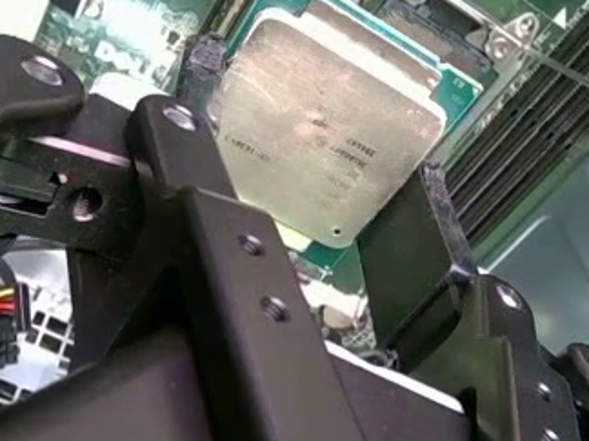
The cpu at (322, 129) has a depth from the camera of 0.14 meters.
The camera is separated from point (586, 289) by 0.29 meters.
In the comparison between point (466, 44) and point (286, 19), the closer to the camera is point (286, 19).
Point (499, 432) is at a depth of 0.09 meters.
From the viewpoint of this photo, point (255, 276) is 0.09 meters away.
